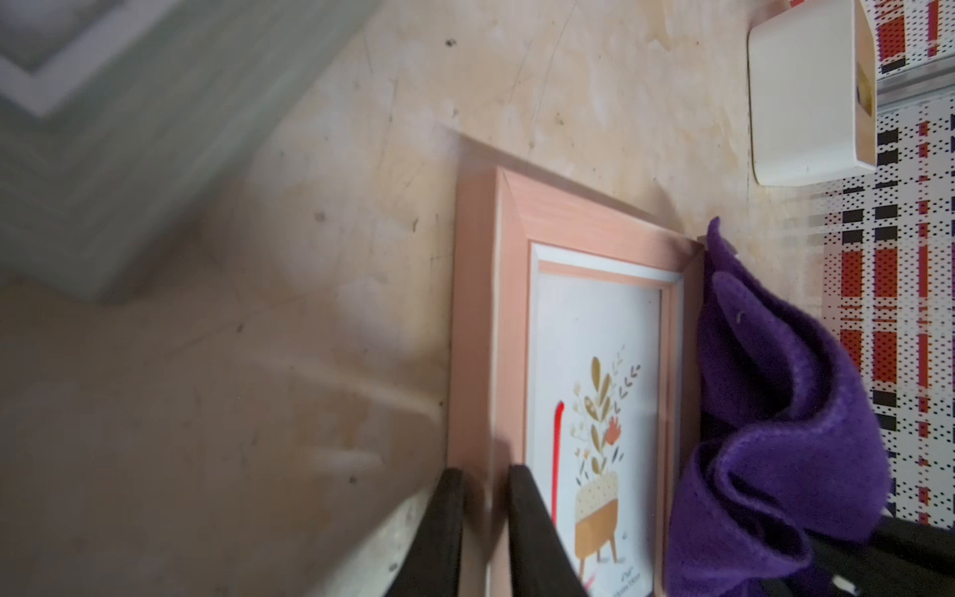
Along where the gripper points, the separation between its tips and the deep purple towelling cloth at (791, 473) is 2 cm.
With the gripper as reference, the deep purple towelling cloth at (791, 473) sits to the right.
